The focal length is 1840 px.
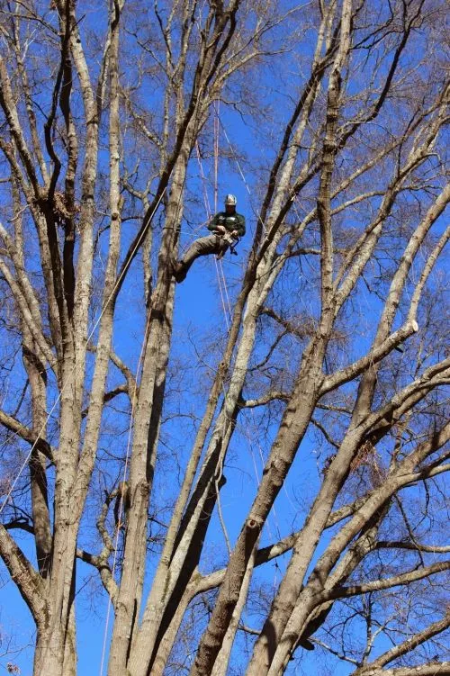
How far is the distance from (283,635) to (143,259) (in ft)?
21.7

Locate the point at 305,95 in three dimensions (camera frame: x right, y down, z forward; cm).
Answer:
(59, -179, 1356)

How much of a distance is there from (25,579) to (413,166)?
11.8 feet

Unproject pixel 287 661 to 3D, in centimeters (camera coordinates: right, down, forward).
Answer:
(34, 176, 1003)

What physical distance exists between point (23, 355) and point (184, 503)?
2.89 metres

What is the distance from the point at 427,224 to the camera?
1230 cm

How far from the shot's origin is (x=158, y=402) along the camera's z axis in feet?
45.2

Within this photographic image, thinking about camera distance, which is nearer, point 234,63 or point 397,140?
point 397,140

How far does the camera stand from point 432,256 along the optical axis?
12.5 m

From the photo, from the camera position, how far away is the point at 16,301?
1478cm

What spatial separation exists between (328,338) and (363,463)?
8.46 ft

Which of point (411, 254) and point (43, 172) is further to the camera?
point (43, 172)

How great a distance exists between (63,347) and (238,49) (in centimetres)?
563

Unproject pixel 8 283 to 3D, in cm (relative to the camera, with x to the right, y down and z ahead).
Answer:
(-181, -45, 1537)

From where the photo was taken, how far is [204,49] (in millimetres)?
12695

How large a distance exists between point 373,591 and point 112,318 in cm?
264

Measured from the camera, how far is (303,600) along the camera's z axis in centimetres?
1056

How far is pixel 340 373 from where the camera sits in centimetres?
1101

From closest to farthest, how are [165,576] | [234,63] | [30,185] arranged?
[165,576], [30,185], [234,63]

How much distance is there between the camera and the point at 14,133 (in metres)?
11.9

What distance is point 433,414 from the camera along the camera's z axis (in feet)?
43.5

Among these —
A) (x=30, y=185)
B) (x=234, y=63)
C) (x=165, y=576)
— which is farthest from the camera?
(x=234, y=63)
